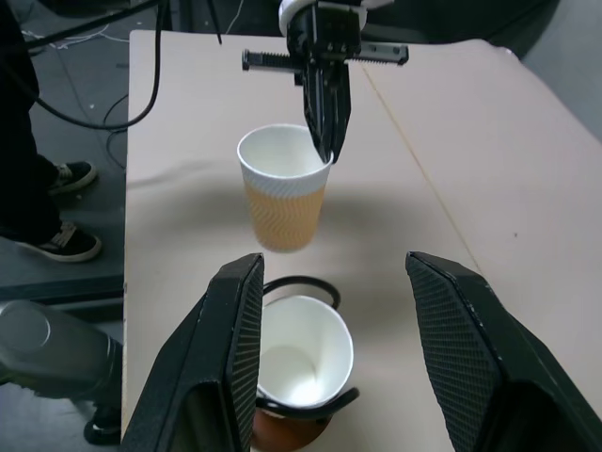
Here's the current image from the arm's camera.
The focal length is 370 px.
[INFO] point (x=291, y=136) camera range: 299 mm
[INFO] point (x=50, y=259) camera distance: 1137 mm
[INFO] measured distance point (x=567, y=400) to point (x=146, y=308): 349 mm
